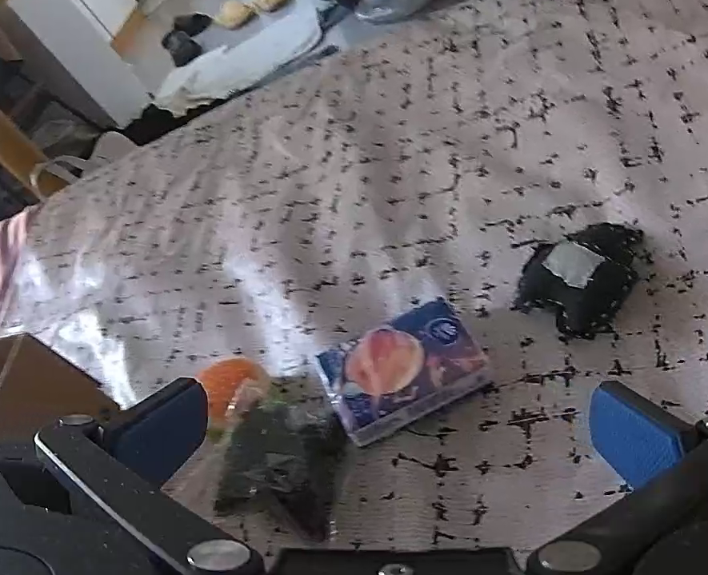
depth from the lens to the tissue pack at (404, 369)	265 mm
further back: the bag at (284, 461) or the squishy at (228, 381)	The squishy
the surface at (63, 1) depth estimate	1573 mm
